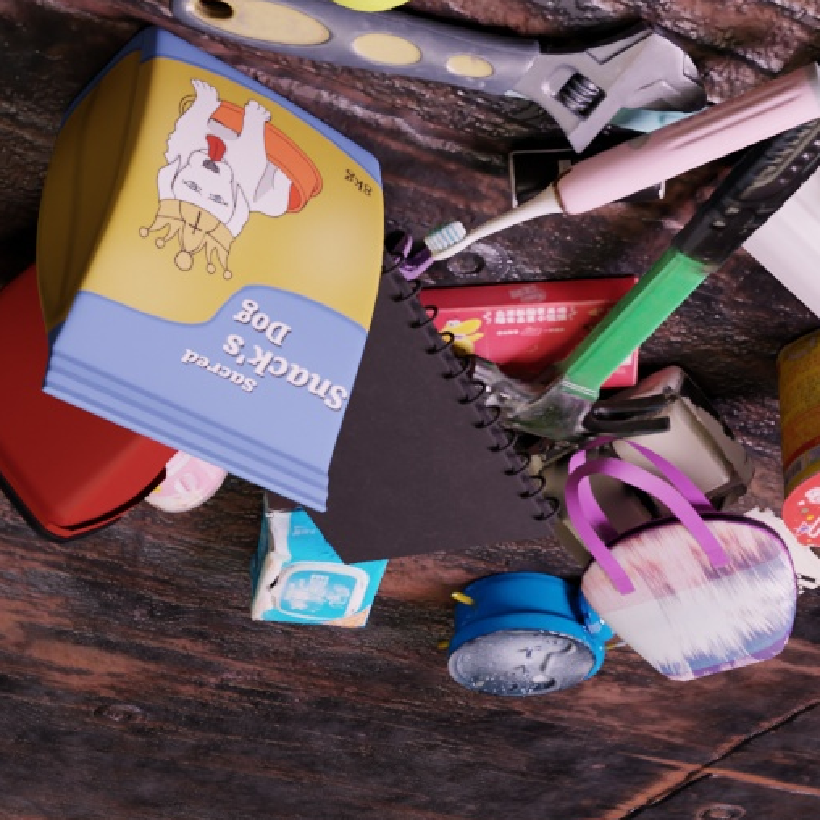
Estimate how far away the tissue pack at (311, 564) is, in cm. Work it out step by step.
Opposite edges: (252, 561), (387, 562)
Actual span ≈ 9.8 cm
Span in pixels = √((387 − 252)² + (562 − 561)²) = 135 px
Focal length ≈ 1480 px
Distance = focal length × actual span / span in pixels = 1480 × 9.8 / 135 = 107.4 cm
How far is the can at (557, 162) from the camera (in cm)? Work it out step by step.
Opposite edges: (510, 184), (664, 182)
Actual span ≈ 8.3 cm
Span in pixels = √((664 − 510)² + (184 − 182)²) = 154 px
Distance = focal length × actual span / span in pixels = 1480 × 8.3 / 154 = 79.8 cm
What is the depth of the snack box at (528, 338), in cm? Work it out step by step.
Opposite edges: (421, 291), (630, 288)
Actual span ≈ 12.9 cm
Span in pixels = √((630 − 421)² + (291 − 288)²) = 209 px
Distance = focal length × actual span / span in pixels = 1480 × 12.9 / 209 = 91.3 cm
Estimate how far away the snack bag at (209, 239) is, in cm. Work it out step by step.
Opposite edges: (44, 178), (371, 321)
Actual span ≈ 17.5 cm
Span in pixels = √((371 − 44)² + (321 − 178)²) = 357 px
Distance = focal length × actual span / span in pixels = 1480 × 17.5 / 357 = 72.5 cm
